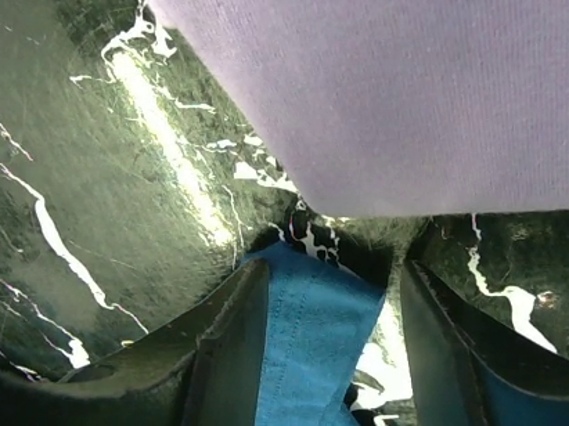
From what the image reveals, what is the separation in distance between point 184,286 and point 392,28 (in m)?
0.124

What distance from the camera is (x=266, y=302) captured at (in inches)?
5.75

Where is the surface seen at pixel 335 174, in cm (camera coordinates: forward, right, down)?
(10.9, 1.0, -0.8)

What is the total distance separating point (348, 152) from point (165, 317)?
119mm

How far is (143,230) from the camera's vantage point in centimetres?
17.3

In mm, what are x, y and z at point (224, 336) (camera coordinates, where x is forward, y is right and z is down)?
(95, -10, 21)

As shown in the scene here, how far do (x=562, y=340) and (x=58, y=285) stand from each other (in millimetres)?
171

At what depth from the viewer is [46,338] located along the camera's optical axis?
0.761 ft

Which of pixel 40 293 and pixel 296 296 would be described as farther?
pixel 40 293

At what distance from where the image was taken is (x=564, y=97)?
0.267 feet

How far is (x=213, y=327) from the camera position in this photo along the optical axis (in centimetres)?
9.9

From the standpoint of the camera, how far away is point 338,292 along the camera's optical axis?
15.4 centimetres

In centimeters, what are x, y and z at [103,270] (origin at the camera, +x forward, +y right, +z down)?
(19.2, -6.1, 1.9)

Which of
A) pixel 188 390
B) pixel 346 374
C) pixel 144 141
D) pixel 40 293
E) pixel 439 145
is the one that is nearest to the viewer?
pixel 188 390

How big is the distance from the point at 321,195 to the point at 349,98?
2.6 centimetres

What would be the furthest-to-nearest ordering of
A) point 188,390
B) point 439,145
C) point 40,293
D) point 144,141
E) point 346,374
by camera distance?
1. point 40,293
2. point 346,374
3. point 144,141
4. point 439,145
5. point 188,390

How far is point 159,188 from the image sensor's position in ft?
0.522

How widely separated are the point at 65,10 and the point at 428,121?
9.2 centimetres

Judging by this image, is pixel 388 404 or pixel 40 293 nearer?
pixel 388 404

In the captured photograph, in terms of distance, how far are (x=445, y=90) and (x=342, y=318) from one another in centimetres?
8.8

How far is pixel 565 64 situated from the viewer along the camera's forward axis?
0.078 meters

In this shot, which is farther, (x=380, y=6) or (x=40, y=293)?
(x=40, y=293)

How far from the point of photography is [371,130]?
98 mm
